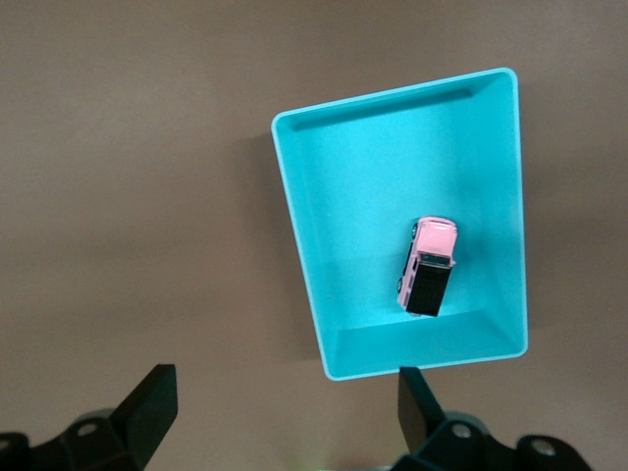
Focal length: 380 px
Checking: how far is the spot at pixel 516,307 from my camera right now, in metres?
0.443 metres
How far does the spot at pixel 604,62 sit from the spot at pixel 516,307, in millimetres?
305 millimetres
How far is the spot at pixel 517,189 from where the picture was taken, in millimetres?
384 millimetres
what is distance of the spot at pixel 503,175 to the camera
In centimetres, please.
41.0 centimetres
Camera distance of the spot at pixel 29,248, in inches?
21.4 inches
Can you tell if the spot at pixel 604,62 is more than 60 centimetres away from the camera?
Nope
